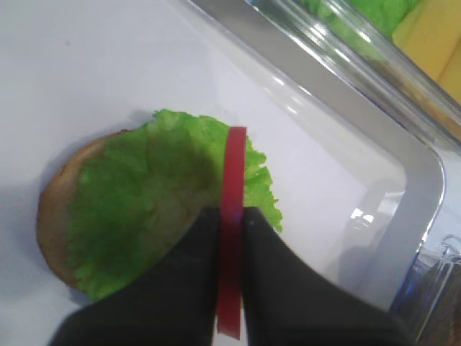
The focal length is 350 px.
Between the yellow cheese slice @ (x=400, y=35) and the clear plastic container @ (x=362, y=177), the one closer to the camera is the yellow cheese slice.
